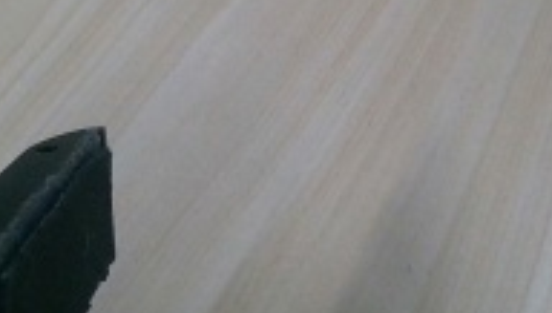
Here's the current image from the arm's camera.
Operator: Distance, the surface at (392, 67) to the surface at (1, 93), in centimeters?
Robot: Best guess: 10.4 centimeters.
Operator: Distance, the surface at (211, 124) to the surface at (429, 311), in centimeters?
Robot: Best guess: 7.0 centimeters.
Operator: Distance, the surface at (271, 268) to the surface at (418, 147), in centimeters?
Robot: Best guess: 5.0 centimeters.
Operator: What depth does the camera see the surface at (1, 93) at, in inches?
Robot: It's roughly 6.4 inches from the lens.
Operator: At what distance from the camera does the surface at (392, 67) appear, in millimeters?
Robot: 173 millimeters from the camera.
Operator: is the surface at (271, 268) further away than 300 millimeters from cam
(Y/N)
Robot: N
